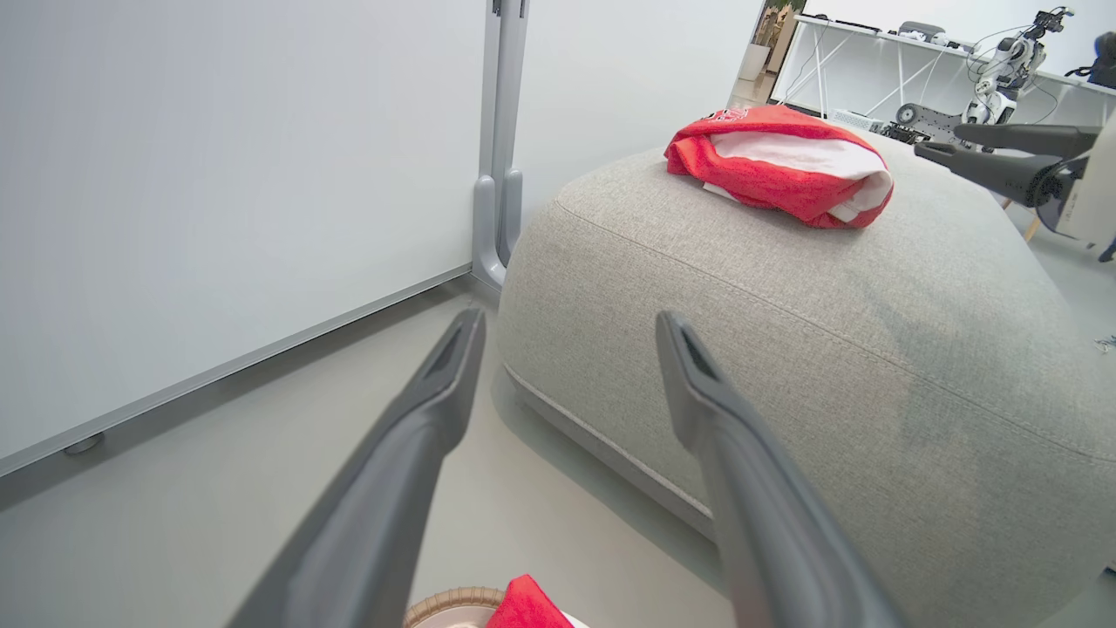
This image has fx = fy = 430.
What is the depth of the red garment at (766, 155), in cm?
40.0
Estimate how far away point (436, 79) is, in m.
0.55
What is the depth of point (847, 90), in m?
3.38
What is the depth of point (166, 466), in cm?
46.5
